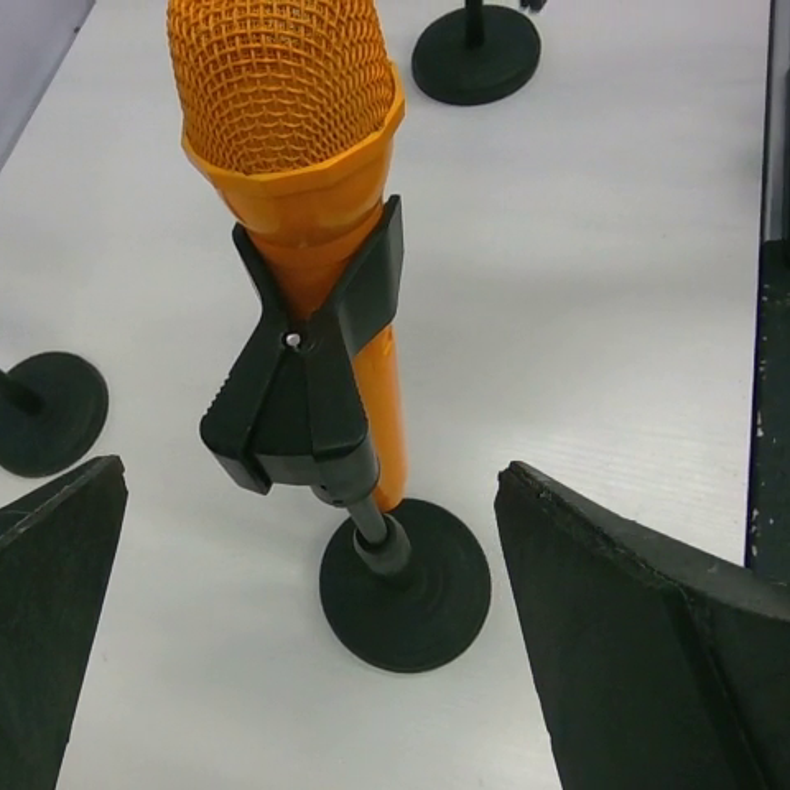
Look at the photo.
**Question:** Tell me the along-axis distance from the gripper's tips to the orange-bodied microphone at (290,91). [centimetres]
**Answer:** 4.0

**Question:** How far to the side of the end effector does the orange-bodied microphone at (290,91) lie? [centimetres]
**Answer:** left by 0.3

